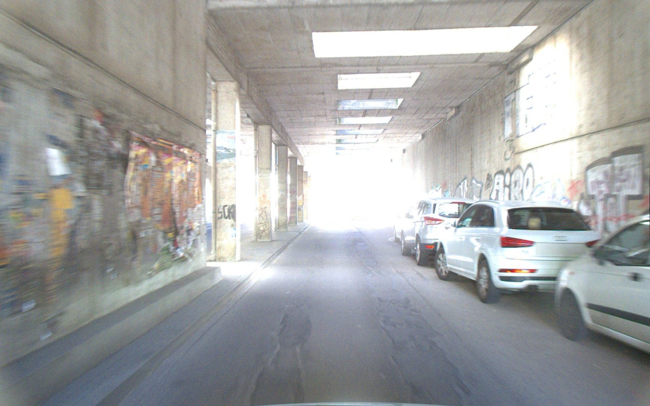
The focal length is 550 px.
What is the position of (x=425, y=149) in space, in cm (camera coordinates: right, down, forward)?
(502, -253, 2884)

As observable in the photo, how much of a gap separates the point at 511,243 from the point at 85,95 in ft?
19.8

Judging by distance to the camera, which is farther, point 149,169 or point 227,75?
point 227,75

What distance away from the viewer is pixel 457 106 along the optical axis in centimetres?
2087

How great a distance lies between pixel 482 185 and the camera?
17.8 metres

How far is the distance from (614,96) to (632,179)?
4.92ft

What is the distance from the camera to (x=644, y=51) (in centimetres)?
862

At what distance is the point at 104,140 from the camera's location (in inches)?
212

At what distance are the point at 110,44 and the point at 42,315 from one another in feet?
8.82

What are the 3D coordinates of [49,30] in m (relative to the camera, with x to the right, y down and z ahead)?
(-2.22, -1.28, 4.33)

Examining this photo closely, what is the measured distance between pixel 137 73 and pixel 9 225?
3002 millimetres

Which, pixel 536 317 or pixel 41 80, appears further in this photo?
pixel 536 317

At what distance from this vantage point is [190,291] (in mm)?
7667

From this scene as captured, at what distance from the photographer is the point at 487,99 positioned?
17211mm

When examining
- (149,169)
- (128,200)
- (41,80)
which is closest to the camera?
(41,80)

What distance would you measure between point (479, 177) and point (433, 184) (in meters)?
8.37

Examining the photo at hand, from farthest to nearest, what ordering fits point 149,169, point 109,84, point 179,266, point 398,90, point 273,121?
1. point 273,121
2. point 398,90
3. point 179,266
4. point 149,169
5. point 109,84

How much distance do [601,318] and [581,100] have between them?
608 cm

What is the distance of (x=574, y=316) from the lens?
6400 mm

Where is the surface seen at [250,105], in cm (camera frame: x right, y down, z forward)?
(-236, -266, 1620)

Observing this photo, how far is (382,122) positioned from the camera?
2488cm

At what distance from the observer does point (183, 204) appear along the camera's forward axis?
8.30m

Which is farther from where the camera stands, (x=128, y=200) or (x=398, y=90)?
(x=398, y=90)
